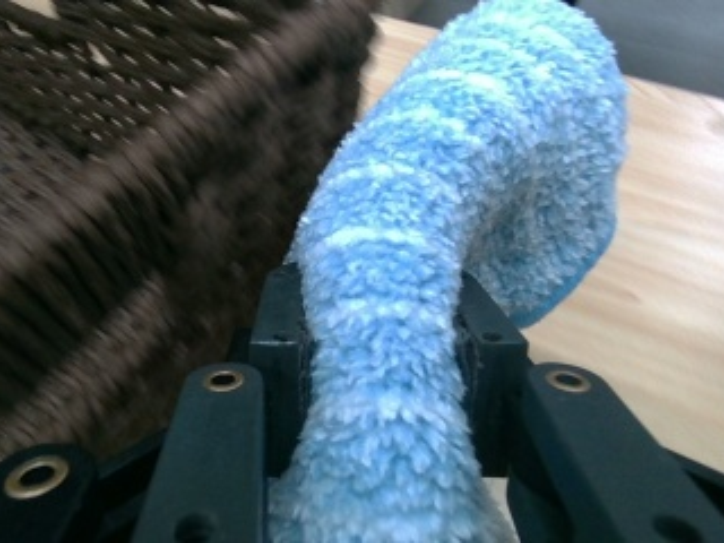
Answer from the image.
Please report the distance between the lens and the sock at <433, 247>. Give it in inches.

3.3 inches.

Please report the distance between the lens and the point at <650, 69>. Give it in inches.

57.8 inches.

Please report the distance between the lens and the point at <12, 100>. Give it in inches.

10.8 inches.

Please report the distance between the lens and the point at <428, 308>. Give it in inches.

3.1 inches.

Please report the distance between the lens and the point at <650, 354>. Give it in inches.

8.1 inches.

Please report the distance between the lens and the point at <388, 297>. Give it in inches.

3.1 inches.

